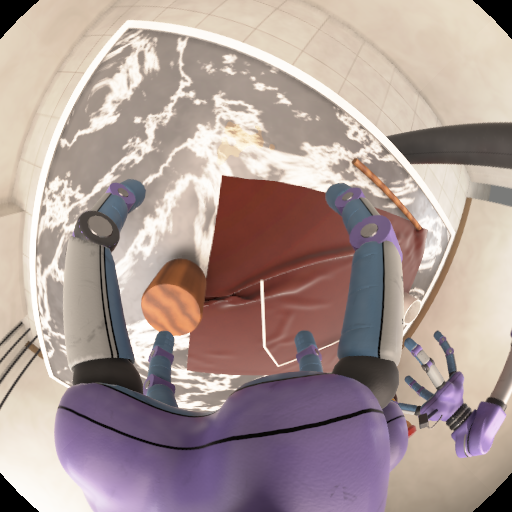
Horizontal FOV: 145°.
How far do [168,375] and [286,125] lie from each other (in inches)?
15.91

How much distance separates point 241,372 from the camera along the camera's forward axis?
1.537 feet

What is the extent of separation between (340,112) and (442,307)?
2379 mm

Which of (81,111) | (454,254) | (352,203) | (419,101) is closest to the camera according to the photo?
(352,203)

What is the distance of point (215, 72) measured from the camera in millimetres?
257

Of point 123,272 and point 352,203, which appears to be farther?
point 123,272

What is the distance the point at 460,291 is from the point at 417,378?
3.431 ft

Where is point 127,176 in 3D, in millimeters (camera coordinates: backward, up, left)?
(-290, 141, 228)

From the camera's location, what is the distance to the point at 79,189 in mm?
272

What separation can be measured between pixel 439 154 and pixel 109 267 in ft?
2.950

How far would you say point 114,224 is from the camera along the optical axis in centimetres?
7.6

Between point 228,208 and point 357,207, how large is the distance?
0.272 metres

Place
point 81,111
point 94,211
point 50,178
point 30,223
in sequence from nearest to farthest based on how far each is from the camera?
point 94,211 < point 81,111 < point 50,178 < point 30,223

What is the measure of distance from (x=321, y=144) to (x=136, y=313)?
0.511 m

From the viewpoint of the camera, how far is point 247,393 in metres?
0.029

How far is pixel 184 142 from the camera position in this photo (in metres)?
0.293

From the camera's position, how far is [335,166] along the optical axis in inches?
13.88

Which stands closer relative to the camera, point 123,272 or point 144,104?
point 144,104

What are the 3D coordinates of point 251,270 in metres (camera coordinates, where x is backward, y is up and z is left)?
(-0.385, -0.028, 0.009)

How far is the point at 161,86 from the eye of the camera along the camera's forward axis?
0.810 feet

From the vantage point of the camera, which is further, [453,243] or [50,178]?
[453,243]

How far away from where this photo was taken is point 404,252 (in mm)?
454

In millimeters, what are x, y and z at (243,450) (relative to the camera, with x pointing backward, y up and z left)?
(-19, -27, 2)
